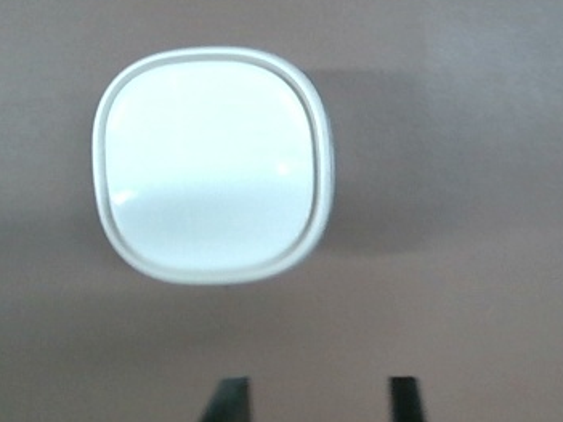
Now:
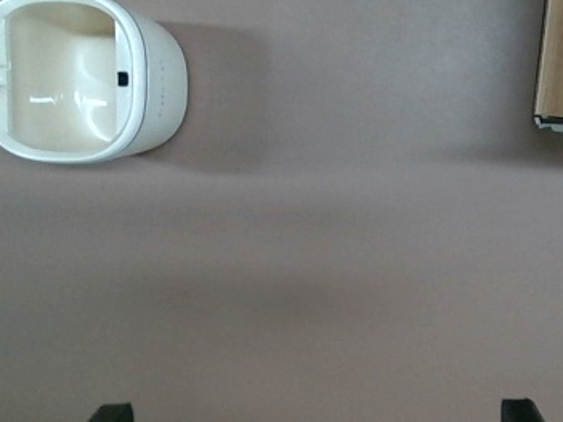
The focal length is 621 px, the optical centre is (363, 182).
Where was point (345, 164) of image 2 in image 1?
[532, 225]
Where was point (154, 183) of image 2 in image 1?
[293, 274]
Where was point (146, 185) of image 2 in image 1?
[283, 278]
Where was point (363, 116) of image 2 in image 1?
[550, 164]
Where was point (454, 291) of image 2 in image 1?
out of view
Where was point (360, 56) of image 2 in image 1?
[541, 91]
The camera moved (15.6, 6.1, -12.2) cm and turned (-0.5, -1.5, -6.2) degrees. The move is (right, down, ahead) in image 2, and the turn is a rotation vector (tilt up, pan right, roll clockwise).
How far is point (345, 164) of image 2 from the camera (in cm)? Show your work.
In image 1: (532, 225)
Lens distortion: small
Corrected for the turn = (532, 225) rotated by (0.5, 1.5, 6.2) degrees = (544, 239)
Parallax in x = 544 - 345 = 199 px
Pixels from centre = 544 - 363 = 181 px
Depth = (focal length · move right - pixels from centre · move ahead) / parallax = (621 · 15.6 - 181 · (-12.2)) / 199 = (9687.6 - (-2208.2)) / 199 = 11895.8 / 199 = 59.8 cm
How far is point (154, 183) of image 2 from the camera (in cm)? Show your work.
In image 1: (293, 274)
Lens distortion: small
Corrected for the turn = (293, 274) rotated by (0.5, 1.5, 6.2) degrees = (300, 261)
Parallax in x = 300 - 154 = 146 px
Pixels from centre = 300 - 363 = -63 px
Depth = (focal length · move right - pixels from centre · move ahead) / parallax = (621 · 15.6 - (-63) · (-12.2)) / 146 = (9687.6 - 768.6) / 146 = 8919 / 146 = 61.1 cm
